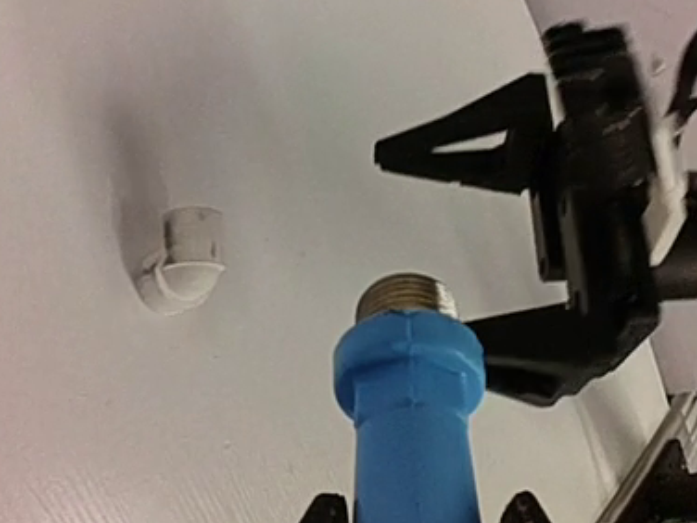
> Which is nearest the camera out of the point at (38, 358) and the point at (390, 76)?
The point at (38, 358)
> Any idea how far the point at (38, 358) is from the point at (171, 115)?
18 centimetres
> What is the true 3D distance from the point at (212, 336) to the point at (390, 76)?
29 centimetres
> From the point at (447, 173), how far is the point at (169, 191)?
18 centimetres
> Tell me the distance between the camera and the point at (447, 173).
28 centimetres
> At what distance from the camera does the point at (151, 344) appear?
35 centimetres
> Please tell me the depth of the point at (169, 191) as seen from the camera.
38 centimetres
> How far is the point at (212, 336) from where the picture was taken?
38 centimetres
